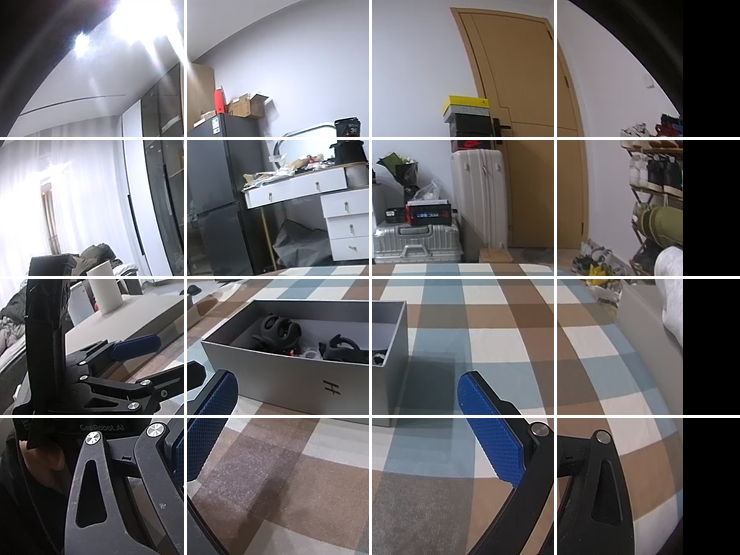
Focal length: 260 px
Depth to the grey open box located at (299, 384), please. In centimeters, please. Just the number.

19.8

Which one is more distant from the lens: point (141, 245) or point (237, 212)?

point (141, 245)

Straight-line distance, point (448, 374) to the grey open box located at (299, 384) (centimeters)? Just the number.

13.8

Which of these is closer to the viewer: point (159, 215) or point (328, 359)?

point (328, 359)

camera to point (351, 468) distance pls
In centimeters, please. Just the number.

15.9

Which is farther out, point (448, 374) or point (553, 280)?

point (553, 280)

